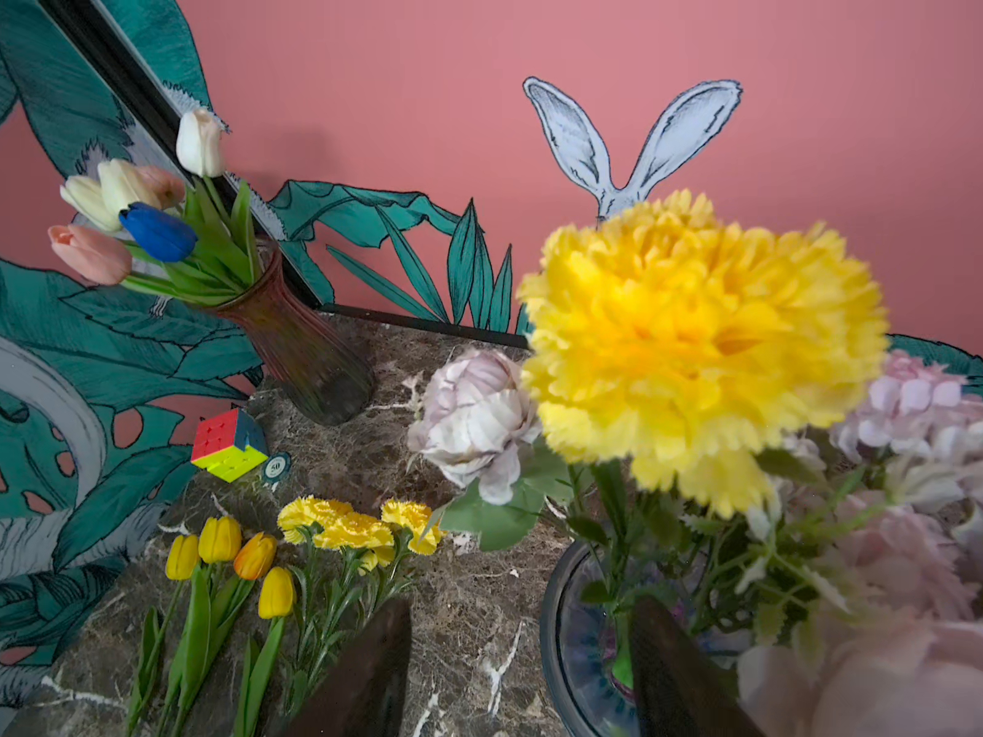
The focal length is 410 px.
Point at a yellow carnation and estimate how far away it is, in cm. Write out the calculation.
Pixel: (408, 515)
Opposite edges: (393, 500), (437, 547)
Size in pixels = √((437 − 393)² + (547 − 500)²) = 64 px
True size ≈ 6.2 cm
Depth = focal length × true size ÷ size in pixels = 410 × 6.2 ÷ 64 = 39.7 cm
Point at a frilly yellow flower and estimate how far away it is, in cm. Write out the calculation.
Pixel: (356, 530)
Opposite edges: (322, 530), (391, 530)
Size in pixels = 391 − 322 = 69 px
True size ≈ 6.6 cm
Depth = focal length × true size ÷ size in pixels = 410 × 6.6 ÷ 69 = 39.2 cm
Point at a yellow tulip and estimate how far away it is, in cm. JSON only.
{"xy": [278, 594], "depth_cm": 41.2}
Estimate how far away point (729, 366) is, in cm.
7.0
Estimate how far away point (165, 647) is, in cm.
43.5
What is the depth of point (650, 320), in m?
0.077
